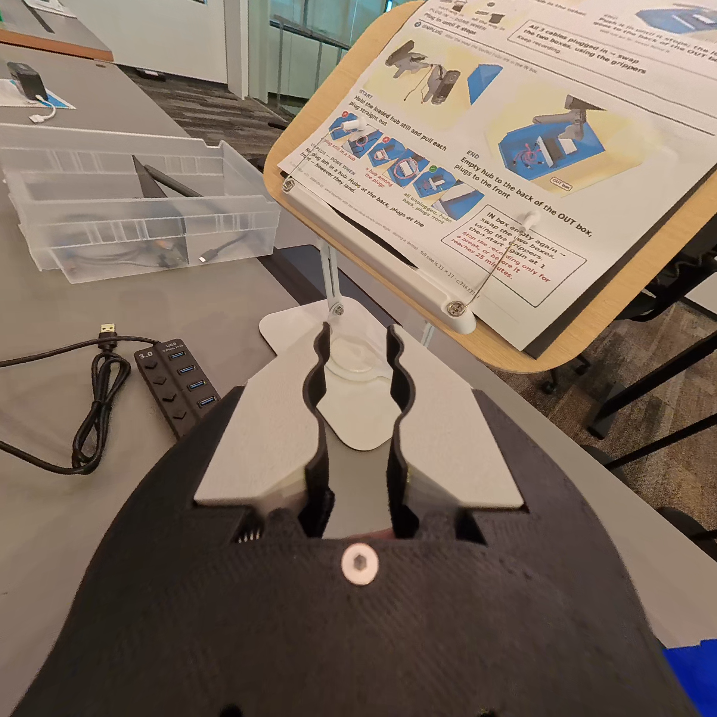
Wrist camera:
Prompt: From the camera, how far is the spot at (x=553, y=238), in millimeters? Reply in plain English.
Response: The distance between the lens and the spot at (x=553, y=238) is 211 mm.

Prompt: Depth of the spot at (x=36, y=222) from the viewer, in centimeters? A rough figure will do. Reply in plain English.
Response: From the viewpoint of this photo, the spot at (x=36, y=222) is 30 cm away.

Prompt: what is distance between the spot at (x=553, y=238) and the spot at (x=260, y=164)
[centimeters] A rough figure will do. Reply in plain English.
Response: The distance separating the spot at (x=553, y=238) and the spot at (x=260, y=164) is roughly 119 cm.

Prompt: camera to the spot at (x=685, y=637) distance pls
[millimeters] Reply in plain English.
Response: The spot at (x=685, y=637) appears at a camera distance of 271 mm.

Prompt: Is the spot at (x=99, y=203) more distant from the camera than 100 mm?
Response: yes

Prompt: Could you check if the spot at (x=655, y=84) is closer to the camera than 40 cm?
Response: yes

